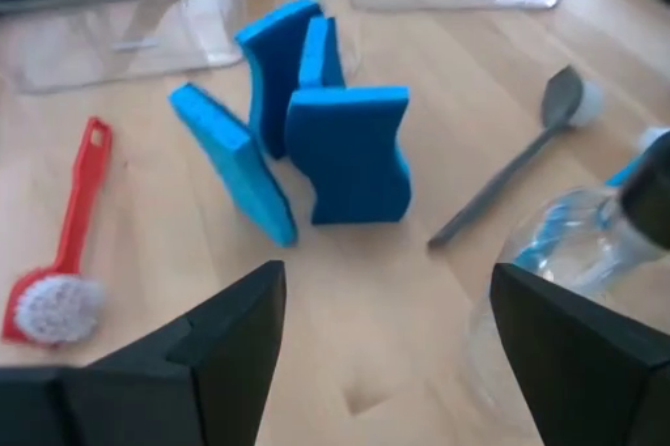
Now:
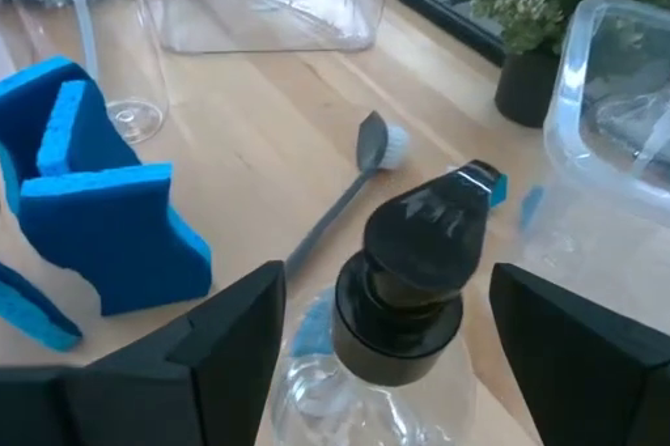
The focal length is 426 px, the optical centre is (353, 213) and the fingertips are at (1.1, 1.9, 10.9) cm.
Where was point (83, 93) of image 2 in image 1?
[327, 27]
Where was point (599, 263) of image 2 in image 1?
out of view
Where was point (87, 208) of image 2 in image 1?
[336, 120]
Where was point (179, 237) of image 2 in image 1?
[398, 161]
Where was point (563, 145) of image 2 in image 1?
out of view
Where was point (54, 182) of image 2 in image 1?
[316, 94]
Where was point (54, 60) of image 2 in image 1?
[300, 1]
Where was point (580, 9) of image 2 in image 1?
out of view
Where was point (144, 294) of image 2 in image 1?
[352, 210]
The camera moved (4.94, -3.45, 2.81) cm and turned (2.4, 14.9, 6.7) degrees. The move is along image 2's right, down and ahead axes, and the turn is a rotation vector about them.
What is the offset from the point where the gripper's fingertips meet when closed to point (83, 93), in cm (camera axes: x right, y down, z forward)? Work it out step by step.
Same point in image 1: (327, 27)
Lens distortion: small
With the camera's turn undone = (327, 27) rotated by (-2.4, -14.9, -6.7) degrees = (191, 49)
Disparity in x = 191 - 83 = 108 px
Pixels from centre = 191 - 353 = -162 px
Depth = (focal length * move right - pixels from centre * move ahead) / disparity = (426 * 4.94 - (-162) * 2.81) / 108 = (2104.44 - (-455.22)) / 108 = 2559.66 / 108 = 23.7 cm
Right of the camera: about -15.3 cm
Down from the camera: about -6.7 cm
From the fingertips = (right, down, depth) - fingertips = (-15.3, -6.7, 23.7) - (1.1, 1.9, 10.9) = (-16.4, -8.6, 12.8) cm
Would closing now pinch that exact spot? no
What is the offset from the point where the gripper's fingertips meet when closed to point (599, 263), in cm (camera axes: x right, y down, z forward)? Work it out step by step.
Same point in image 1: out of view, so can't triangulate
Depth: about 21.2 cm
Right of the camera: about 12.4 cm
Down from the camera: about 2.5 cm
From the fingertips = (right, down, depth) - fingertips = (12.4, 2.5, 21.2) - (1.1, 1.9, 10.9) = (11.3, 0.6, 10.3) cm
Would closing now pinch that exact spot? no
